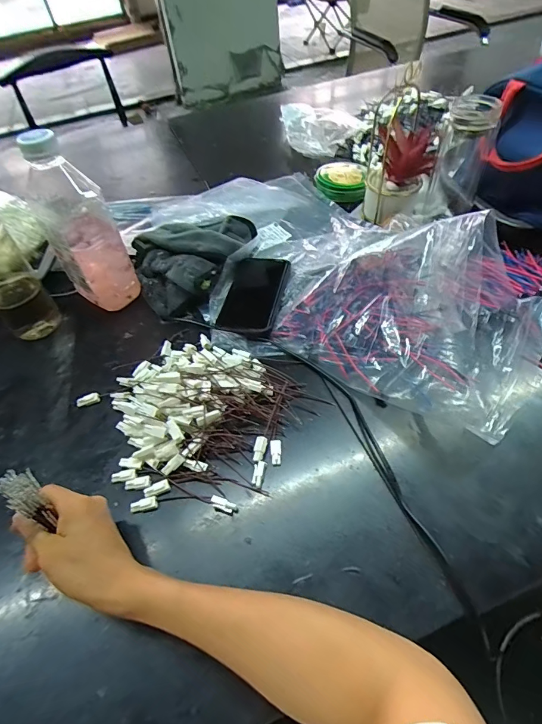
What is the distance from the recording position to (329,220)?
2.250 ft

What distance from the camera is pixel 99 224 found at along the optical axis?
1.751 feet

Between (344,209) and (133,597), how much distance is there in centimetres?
64.0

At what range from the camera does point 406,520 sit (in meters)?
0.371

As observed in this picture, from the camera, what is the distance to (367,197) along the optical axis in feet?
2.209

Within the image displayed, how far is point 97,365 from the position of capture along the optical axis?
1.683ft

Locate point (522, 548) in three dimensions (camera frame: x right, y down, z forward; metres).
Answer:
(0.218, 0.162, 0.349)

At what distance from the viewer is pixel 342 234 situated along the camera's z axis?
0.617 meters

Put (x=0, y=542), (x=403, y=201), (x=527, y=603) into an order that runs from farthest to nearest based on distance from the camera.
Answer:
(x=527, y=603) > (x=403, y=201) > (x=0, y=542)

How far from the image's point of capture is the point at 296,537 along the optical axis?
1.220 ft

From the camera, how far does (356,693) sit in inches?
9.88

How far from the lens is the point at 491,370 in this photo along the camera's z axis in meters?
0.442

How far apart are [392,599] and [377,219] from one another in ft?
1.759

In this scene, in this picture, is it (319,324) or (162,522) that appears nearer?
(162,522)

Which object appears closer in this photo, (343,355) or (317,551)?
(317,551)

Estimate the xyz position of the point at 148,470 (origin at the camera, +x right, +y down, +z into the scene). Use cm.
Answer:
(-12.9, 11.4, 42.3)

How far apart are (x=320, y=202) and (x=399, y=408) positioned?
43.9cm

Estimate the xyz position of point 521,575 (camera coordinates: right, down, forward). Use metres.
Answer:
(0.209, 0.178, 0.336)

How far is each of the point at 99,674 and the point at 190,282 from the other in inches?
16.77

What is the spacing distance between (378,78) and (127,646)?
4.473ft

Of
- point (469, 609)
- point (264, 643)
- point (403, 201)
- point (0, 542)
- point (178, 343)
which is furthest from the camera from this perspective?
point (403, 201)

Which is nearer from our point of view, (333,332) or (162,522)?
(162,522)

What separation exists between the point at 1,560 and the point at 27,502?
0.378ft
